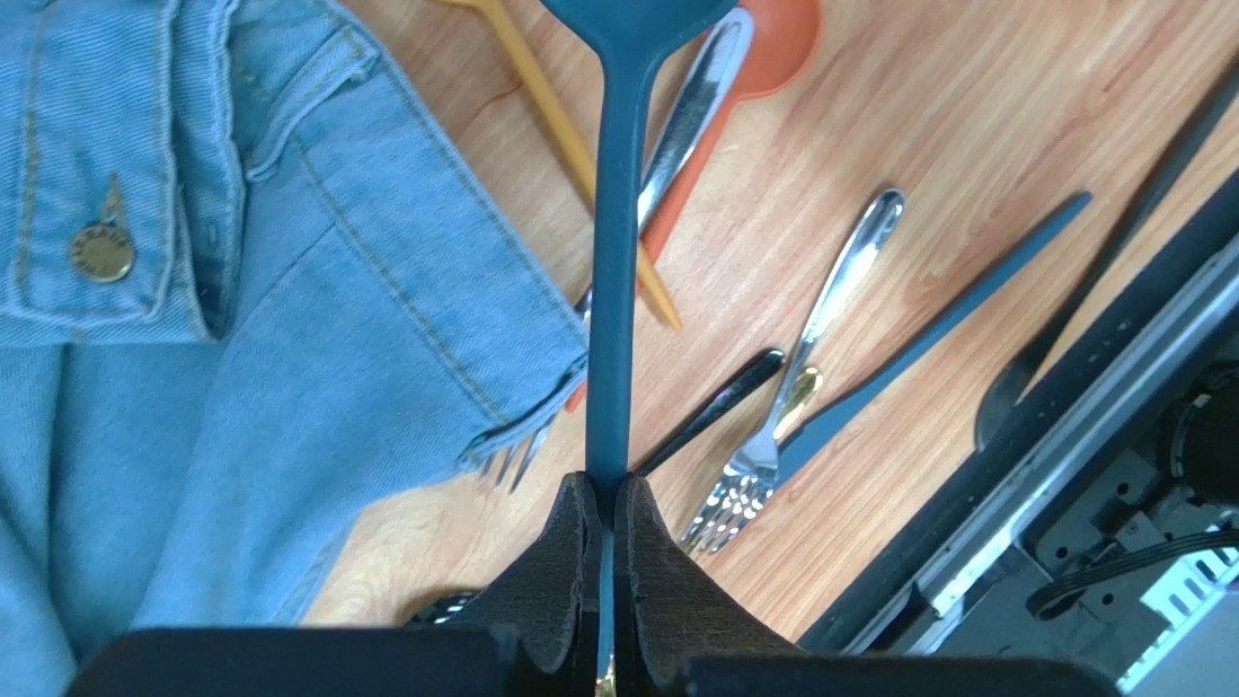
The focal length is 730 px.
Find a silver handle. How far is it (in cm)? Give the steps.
Position in the image: (876, 225)
Opposite edges: (779, 387), (897, 190)
Size in pixels = sqrt((897 - 779)**2 + (387 - 190)**2) = 230 px
Real size ~ 9.0 cm
Distance = focal length * real size / size in pixels = 730 * 9.0 / 230 = 28.6 cm
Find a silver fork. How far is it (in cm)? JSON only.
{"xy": [741, 493], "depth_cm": 30.7}
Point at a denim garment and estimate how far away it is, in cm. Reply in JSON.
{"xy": [155, 425], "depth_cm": 25.3}
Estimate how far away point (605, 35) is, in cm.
12.8
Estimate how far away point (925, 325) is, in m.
0.310
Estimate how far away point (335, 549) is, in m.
0.273
